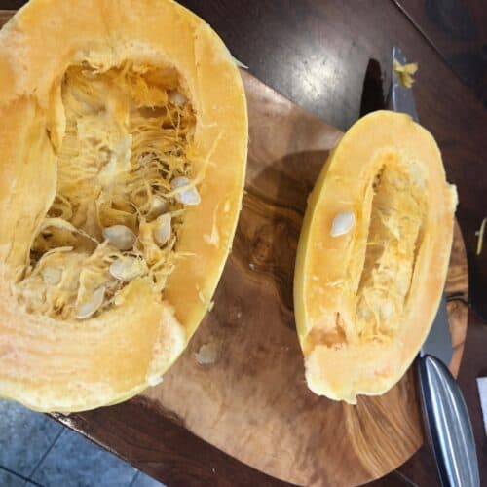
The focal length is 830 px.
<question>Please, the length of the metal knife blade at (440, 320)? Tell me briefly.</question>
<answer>20.3 cm or so.</answer>
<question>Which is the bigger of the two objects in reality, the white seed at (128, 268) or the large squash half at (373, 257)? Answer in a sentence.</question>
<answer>It's the large squash half.</answer>
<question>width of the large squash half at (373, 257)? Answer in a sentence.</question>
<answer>My estimate is 8.4 cm.</answer>
